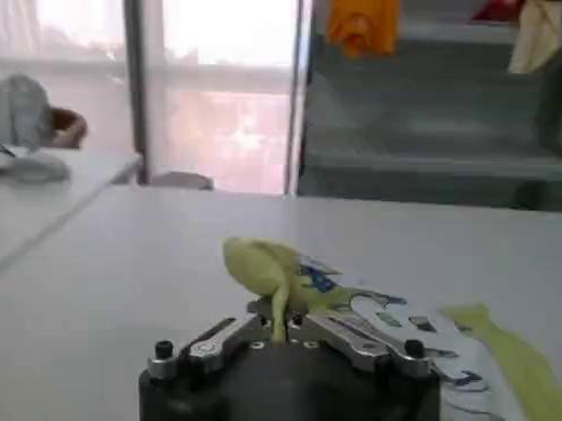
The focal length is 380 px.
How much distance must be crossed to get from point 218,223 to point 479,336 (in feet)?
1.052

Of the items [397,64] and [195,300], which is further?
[397,64]

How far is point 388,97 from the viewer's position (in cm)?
142.9

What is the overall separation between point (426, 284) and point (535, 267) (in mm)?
155

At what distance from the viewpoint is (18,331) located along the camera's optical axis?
0.949 ft

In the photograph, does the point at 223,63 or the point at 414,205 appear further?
the point at 223,63

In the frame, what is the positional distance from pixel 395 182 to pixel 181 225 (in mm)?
1182

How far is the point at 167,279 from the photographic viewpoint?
1.231ft

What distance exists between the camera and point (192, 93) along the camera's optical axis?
1.639 meters

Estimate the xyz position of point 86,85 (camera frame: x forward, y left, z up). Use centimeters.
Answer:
(164.4, 87.9, 56.6)

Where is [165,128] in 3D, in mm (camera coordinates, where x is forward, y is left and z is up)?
(1702, 532, 375)

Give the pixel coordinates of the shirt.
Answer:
(346, 300)

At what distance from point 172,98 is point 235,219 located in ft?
4.284

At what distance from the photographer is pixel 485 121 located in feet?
4.813

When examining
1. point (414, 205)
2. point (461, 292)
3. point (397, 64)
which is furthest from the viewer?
point (397, 64)

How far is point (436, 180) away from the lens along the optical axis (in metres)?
1.511

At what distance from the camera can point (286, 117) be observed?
1635 millimetres

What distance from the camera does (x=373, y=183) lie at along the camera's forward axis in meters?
1.517
